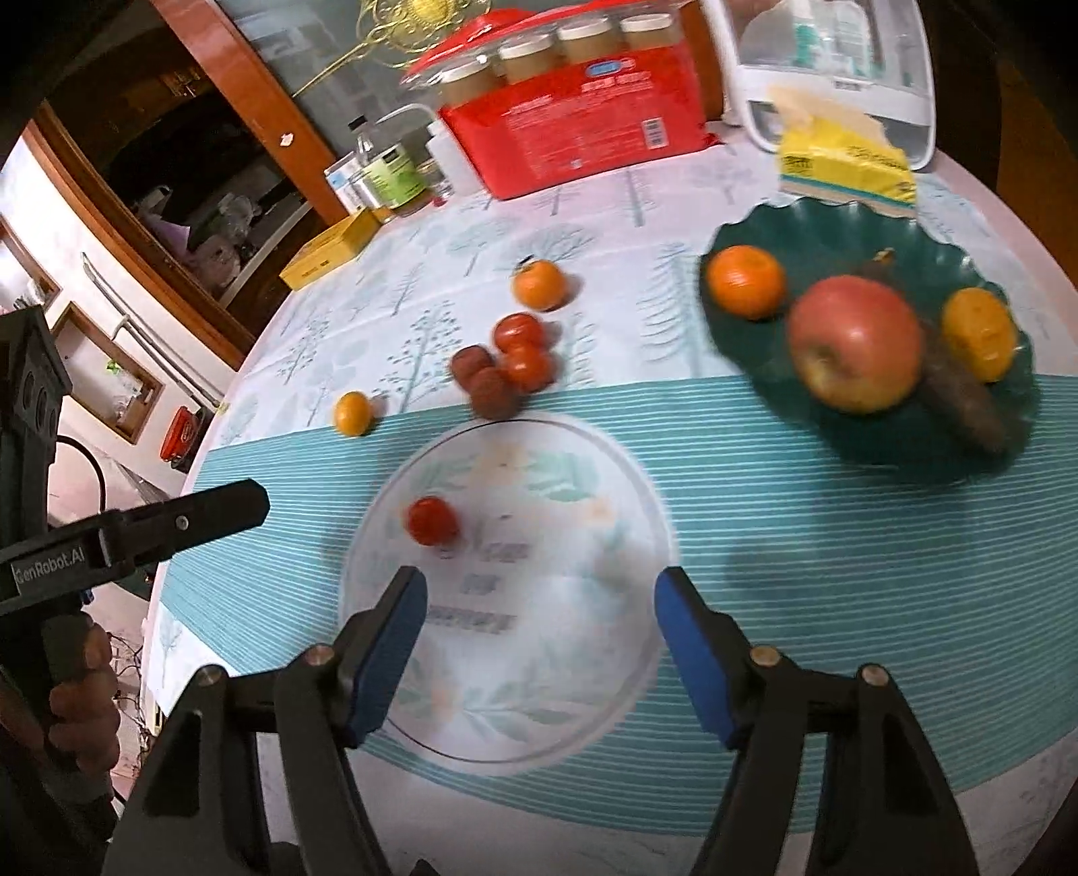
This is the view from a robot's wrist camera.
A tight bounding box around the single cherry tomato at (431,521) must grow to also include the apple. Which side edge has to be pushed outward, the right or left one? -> right
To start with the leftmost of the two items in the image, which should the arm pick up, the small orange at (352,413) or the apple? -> the small orange
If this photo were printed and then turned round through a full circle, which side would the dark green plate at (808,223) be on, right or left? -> right
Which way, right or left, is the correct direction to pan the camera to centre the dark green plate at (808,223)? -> right
